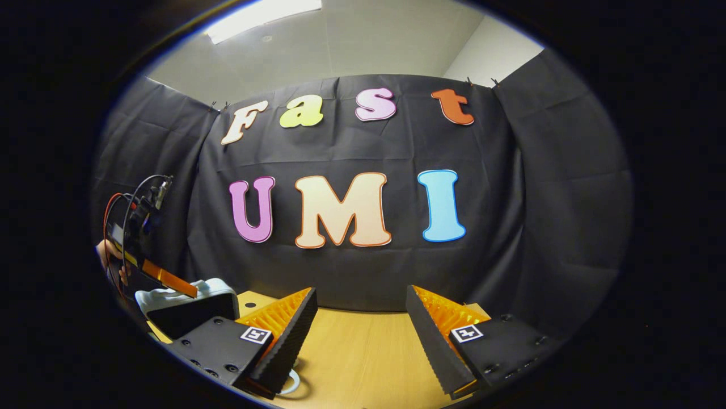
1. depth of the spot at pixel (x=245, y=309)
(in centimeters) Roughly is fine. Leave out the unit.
55
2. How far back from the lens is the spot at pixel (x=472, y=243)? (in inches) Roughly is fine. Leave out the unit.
24
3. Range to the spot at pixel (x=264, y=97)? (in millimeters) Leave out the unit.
794
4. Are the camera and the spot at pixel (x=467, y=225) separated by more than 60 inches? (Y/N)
N
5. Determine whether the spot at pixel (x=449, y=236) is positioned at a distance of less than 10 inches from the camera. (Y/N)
N
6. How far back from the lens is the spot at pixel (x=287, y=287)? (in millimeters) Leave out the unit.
672
